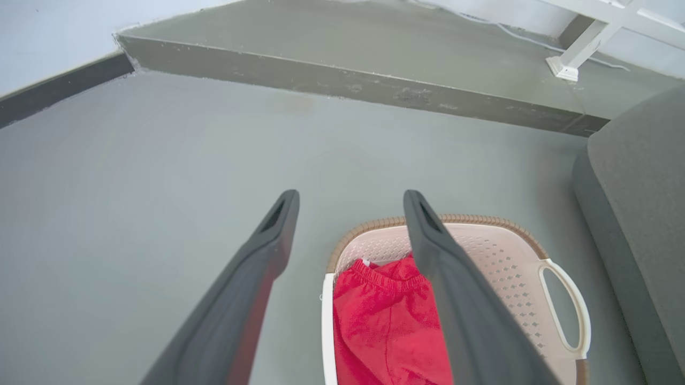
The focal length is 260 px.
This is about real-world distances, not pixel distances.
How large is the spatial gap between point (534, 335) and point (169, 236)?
507mm

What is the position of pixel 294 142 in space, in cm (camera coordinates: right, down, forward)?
(-8.7, -7.7, 49.3)

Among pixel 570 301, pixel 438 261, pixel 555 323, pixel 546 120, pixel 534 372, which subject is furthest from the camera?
pixel 546 120

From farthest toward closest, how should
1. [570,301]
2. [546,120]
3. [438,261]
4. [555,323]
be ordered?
[546,120], [570,301], [555,323], [438,261]

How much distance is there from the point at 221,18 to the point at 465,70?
525 millimetres

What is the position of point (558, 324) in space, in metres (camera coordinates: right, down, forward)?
(0.256, 0.166, 0.291)

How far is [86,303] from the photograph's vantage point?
0.32 m

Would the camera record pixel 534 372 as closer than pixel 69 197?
Yes

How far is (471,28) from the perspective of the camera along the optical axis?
26.19 inches

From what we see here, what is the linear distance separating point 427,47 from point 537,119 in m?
0.31

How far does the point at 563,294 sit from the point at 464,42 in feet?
1.90

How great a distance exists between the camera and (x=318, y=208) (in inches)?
17.38

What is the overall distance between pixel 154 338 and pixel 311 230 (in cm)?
24.9

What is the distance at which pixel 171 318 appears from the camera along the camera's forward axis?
335 mm

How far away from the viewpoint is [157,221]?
0.39 m

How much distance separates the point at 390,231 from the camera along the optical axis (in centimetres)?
30.9

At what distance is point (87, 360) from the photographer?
0.974 ft

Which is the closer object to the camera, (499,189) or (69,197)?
(69,197)

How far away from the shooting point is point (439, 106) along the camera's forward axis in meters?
0.58

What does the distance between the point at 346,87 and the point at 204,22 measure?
11.94 inches

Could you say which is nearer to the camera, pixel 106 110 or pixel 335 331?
pixel 335 331

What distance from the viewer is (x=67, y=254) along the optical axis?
345 millimetres

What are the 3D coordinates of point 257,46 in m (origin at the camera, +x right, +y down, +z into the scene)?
(-0.157, -0.260, 0.489)
